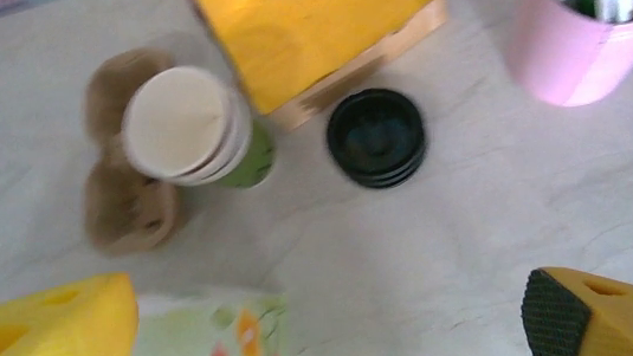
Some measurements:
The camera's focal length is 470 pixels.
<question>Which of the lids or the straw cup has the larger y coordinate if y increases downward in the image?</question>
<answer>The lids.</answer>
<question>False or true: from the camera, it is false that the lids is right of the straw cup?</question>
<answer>True.</answer>
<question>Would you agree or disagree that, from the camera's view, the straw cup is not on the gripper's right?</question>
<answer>Disagree.</answer>
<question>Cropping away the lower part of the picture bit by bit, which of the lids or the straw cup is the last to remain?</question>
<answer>The straw cup.</answer>
